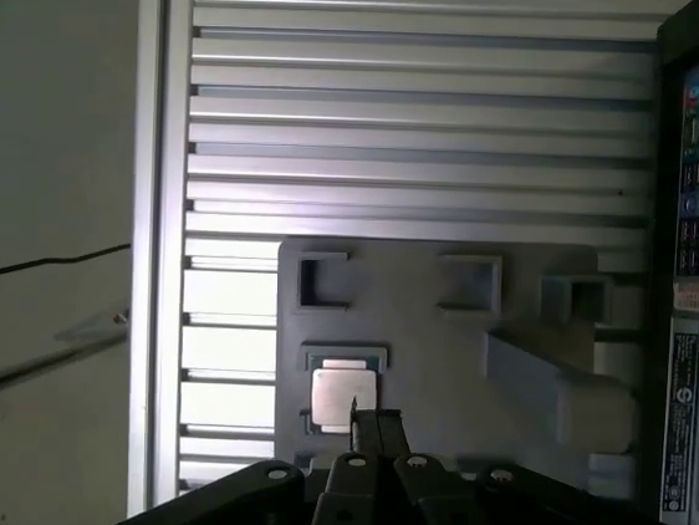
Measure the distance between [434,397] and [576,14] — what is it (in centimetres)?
28.0

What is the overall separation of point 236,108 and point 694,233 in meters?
0.307

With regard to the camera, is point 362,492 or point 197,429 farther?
point 197,429

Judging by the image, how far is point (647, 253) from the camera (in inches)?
13.43

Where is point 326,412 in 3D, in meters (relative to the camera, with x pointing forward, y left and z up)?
(0.320, 0.015, -0.099)

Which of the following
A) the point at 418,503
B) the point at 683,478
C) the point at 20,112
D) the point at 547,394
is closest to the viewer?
the point at 418,503

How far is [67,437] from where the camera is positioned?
1.160 meters

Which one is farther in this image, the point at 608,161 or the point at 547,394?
the point at 608,161

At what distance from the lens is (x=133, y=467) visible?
33.8 cm

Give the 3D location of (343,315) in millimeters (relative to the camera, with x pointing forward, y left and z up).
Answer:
(335, 4, -36)

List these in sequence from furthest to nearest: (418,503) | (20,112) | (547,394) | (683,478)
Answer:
(20,112) → (683,478) → (547,394) → (418,503)

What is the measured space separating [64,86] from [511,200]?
3.976 feet

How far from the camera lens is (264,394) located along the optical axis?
34.2cm

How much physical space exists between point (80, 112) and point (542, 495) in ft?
4.379

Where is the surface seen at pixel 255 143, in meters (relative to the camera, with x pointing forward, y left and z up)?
(0.342, 0.065, 0.082)

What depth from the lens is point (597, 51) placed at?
34.2cm

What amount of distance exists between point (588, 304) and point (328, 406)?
0.180 metres

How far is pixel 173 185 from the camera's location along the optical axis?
13.39 inches

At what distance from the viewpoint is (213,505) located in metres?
0.096

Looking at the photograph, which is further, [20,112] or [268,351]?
[20,112]

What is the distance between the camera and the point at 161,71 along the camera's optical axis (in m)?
0.343

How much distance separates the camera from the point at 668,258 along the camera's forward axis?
0.323 metres

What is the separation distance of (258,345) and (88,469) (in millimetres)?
1096
